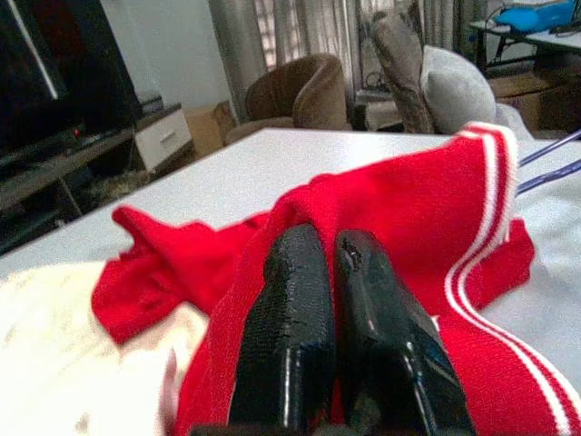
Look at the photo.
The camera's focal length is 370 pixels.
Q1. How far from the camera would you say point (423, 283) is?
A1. 11.5 cm

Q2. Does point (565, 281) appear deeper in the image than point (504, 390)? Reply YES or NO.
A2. YES

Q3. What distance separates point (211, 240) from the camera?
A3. 33.1 cm

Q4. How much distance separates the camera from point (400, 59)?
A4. 93.8 cm

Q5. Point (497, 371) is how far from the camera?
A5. 9.3 cm

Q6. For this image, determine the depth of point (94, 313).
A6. 33.5 cm

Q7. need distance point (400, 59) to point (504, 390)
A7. 98.6 cm

